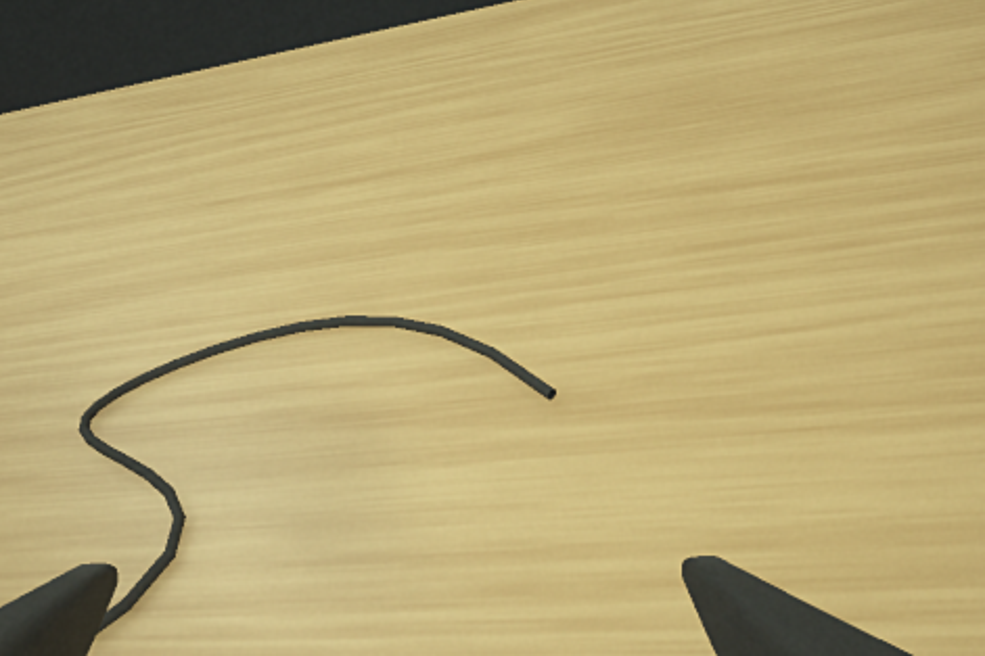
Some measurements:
Query: Needed: the hand-frame displacement taking the fingertips to the point at (126, 629).
Result: Left by 71 millimeters, down by 60 millimeters and forward by 92 millimeters.
Query: If the end effector should aim straight at the point at (820, 32), what in-plane move is needed?
Result: Right by 150 millimeters and up by 102 millimeters.
Query: Tell me the distance from the viewpoint to the point at (820, 32).
Result: 335 millimeters.
